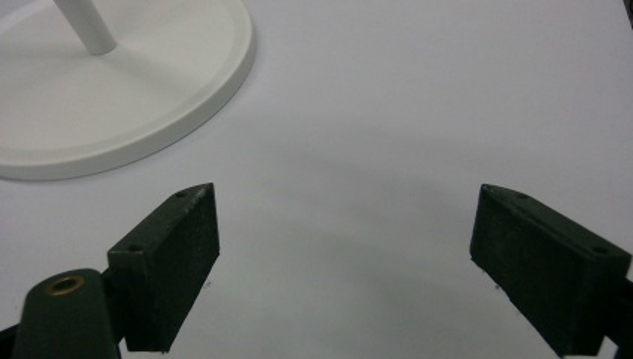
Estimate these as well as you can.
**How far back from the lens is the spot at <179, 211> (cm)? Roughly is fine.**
8

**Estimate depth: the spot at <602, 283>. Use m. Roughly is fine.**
0.06

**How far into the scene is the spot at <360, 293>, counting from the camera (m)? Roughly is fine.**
0.13

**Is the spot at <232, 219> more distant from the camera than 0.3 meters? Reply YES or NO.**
NO

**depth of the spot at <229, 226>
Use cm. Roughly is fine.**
15

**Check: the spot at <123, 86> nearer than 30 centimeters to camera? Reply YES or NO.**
YES

